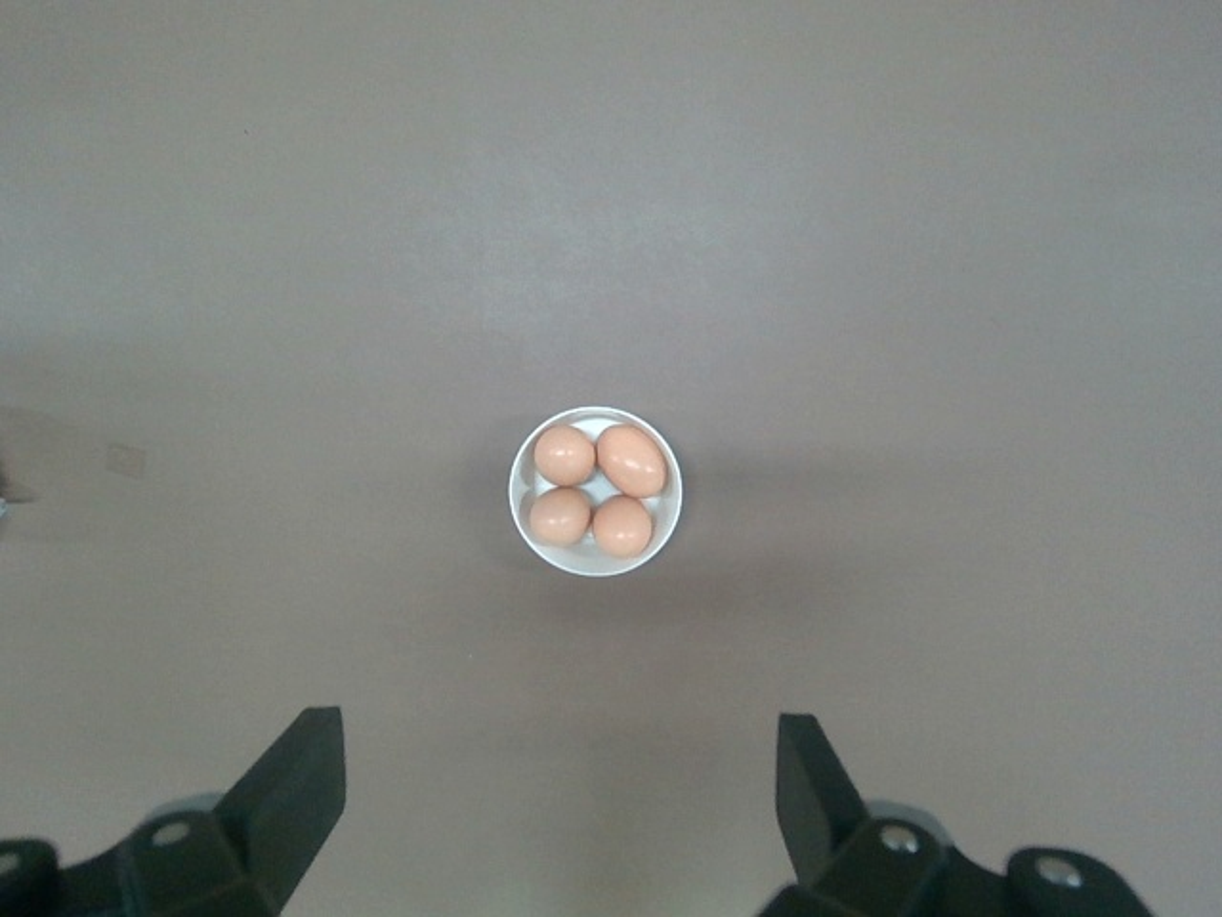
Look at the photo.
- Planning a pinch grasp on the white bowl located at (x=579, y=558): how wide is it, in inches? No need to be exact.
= 5
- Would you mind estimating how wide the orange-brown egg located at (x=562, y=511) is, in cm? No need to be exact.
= 4
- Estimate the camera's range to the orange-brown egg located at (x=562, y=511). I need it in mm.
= 509
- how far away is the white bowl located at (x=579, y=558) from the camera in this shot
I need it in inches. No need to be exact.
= 21
